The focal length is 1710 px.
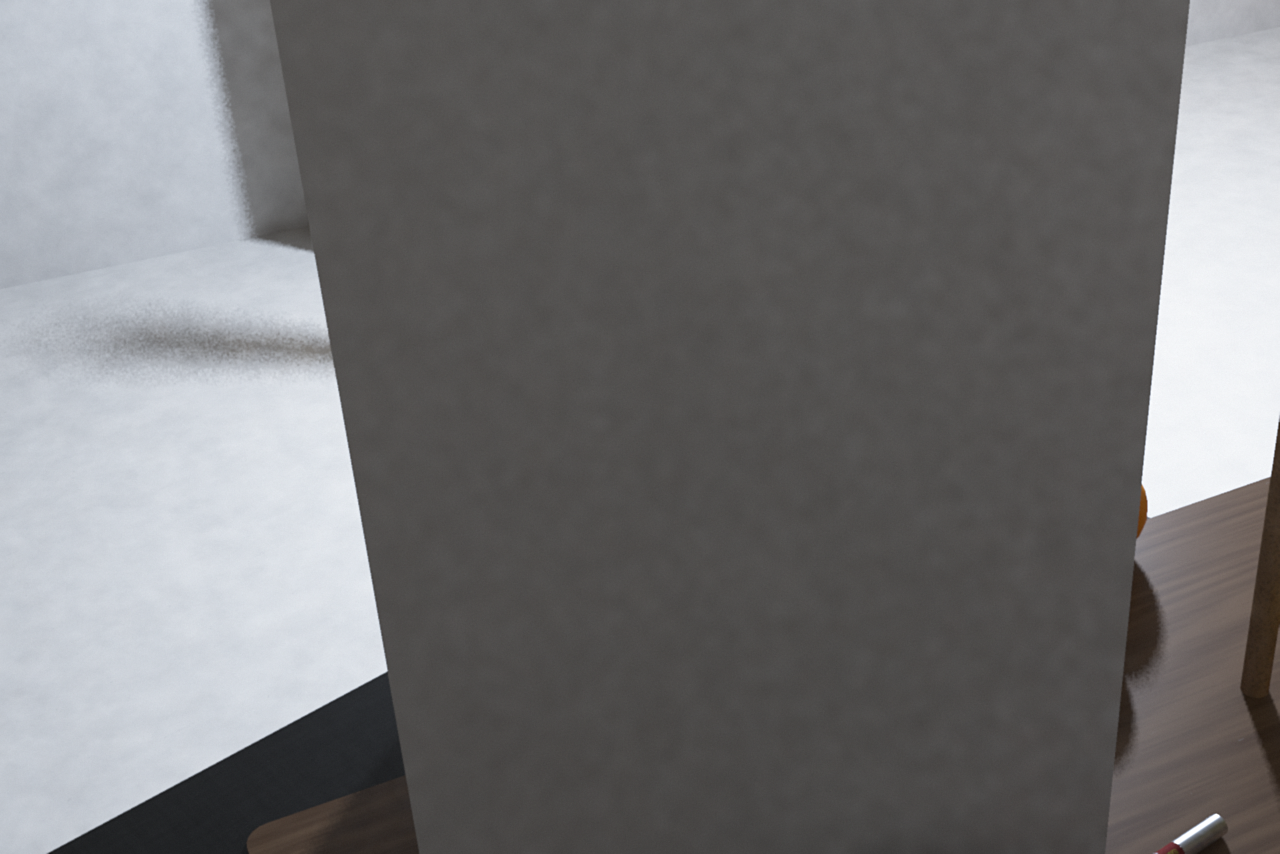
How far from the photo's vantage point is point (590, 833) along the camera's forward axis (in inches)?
26.55

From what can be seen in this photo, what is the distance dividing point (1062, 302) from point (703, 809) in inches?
9.68

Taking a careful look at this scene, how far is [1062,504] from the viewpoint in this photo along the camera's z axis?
0.613 m

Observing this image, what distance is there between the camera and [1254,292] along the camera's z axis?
8.913ft

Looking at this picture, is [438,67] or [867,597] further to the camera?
[867,597]

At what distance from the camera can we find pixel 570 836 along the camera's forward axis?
0.674m

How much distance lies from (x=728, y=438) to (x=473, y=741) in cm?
15.9

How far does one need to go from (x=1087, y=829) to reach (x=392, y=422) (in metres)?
0.334

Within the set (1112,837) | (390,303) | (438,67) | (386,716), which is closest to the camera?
(438,67)

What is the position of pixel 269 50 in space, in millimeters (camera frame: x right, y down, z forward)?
(-653, -663, 3018)

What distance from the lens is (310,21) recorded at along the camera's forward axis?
1.657 ft

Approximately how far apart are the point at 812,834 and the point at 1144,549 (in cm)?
43.2

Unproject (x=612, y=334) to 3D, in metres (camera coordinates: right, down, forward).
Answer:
(-0.009, -0.031, 0.565)

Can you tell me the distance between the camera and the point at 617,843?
678 millimetres

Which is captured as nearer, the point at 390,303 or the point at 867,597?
the point at 390,303

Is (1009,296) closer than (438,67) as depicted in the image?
No

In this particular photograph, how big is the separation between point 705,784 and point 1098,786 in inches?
6.24

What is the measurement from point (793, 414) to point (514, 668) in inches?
5.63

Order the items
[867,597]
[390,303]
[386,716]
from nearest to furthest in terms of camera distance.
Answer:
[390,303], [867,597], [386,716]

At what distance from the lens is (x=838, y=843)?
0.688 m

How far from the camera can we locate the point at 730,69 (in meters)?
0.523

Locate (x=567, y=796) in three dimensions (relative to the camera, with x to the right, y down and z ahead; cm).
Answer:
(-2.8, 14.3, 66.4)

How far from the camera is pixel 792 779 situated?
669 mm
